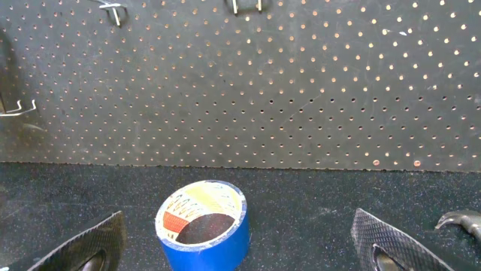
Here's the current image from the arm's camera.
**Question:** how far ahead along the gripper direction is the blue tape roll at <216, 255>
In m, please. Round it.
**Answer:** Approx. 0.07 m.

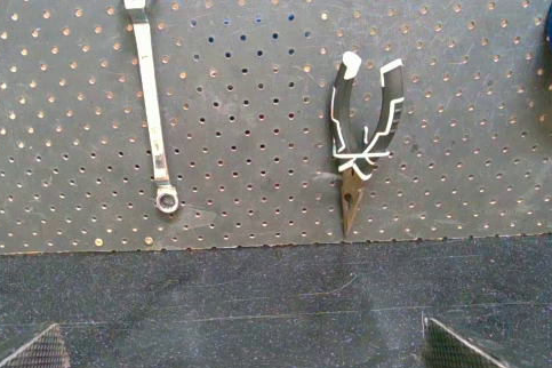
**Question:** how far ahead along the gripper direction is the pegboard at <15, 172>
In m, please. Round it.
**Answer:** Approx. 0.24 m.

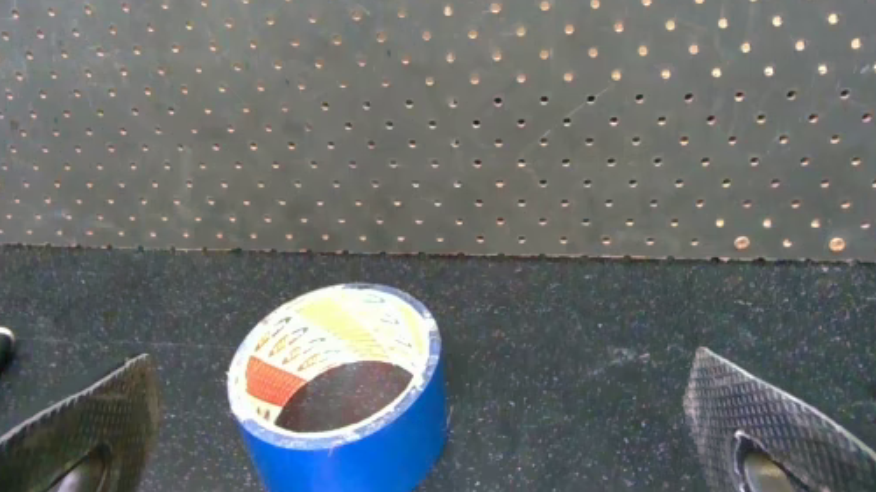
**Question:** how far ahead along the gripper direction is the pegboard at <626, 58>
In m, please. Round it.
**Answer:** Approx. 0.23 m.

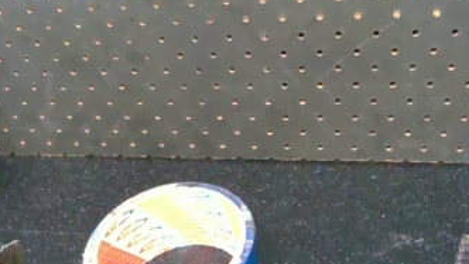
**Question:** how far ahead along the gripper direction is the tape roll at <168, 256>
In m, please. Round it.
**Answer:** Approx. 0.14 m.

